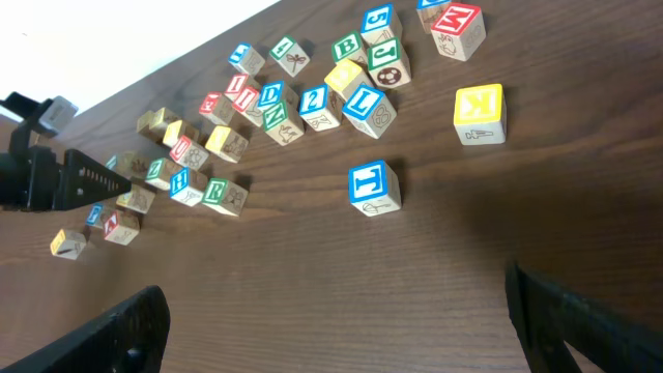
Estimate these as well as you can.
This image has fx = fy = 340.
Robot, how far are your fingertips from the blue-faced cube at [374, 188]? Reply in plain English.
The blue-faced cube at [374, 188] lies roughly 158 mm from the fingertips.
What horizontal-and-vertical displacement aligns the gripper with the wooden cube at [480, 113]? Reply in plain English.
Aiming the tool tip at the wooden cube at [480, 113] without moving forward requires 102 mm right and 21 mm up.
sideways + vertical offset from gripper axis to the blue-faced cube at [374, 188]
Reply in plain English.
To center the blue-faced cube at [374, 188] on the tool axis, the gripper moves 33 mm right and 33 mm down.
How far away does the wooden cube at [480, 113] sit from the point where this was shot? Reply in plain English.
The wooden cube at [480, 113] lies at roughly 226 mm from the camera.
